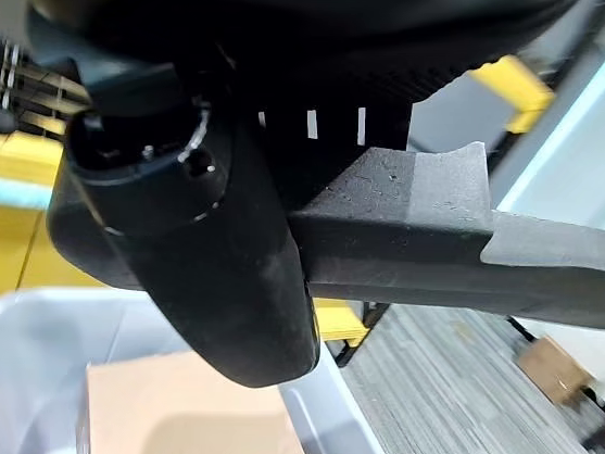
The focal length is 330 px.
**Not the pixel distance, the real one: how far is pixel (224,310) from pixel (174,250)?**
1.8 centimeters

**What depth would a depth sensor at the camera report for pixel (174,250)?**
5.6 centimeters

**If I'm looking through this camera, how far away is pixel (242,267)?**
6.1 centimeters

**Let me know the depth of pixel (332,260).**
7.5 centimeters

**What's the depth of pixel (224,310) in this frame?**
6.7 centimeters

